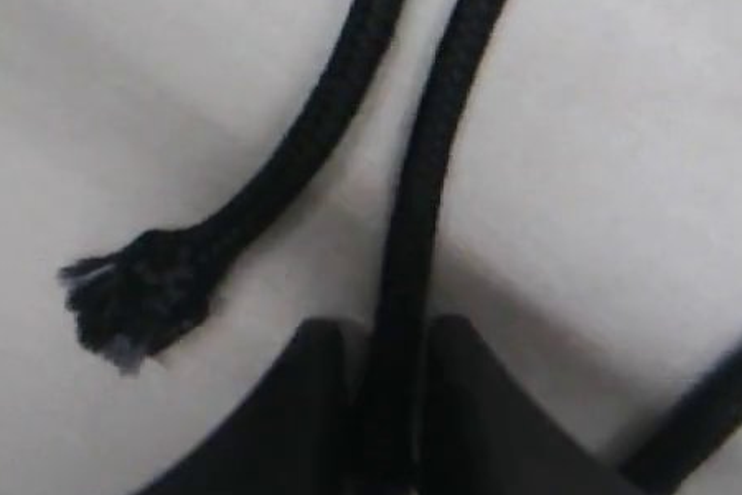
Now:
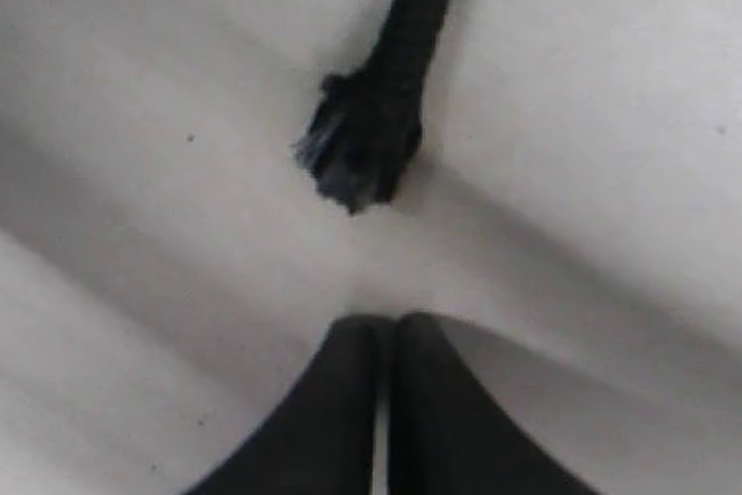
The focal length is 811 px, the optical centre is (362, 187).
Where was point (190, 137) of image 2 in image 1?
out of view
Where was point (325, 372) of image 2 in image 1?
on the gripper
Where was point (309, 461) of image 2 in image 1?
on the gripper
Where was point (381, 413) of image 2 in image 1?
on the gripper
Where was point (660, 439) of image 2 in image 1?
out of view
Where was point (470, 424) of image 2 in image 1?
on the gripper
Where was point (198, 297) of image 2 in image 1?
out of view
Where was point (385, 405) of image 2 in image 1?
on the gripper
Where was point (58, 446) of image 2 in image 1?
out of view
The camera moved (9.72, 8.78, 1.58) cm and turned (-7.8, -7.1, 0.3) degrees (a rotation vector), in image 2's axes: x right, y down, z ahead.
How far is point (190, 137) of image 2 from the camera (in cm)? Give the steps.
Same point in image 1: out of view, so can't triangulate
Depth ≈ 12.3 cm
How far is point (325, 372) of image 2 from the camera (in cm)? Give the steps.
Same point in image 1: it moves with the camera, so can't triangulate
Depth ≈ 9.7 cm
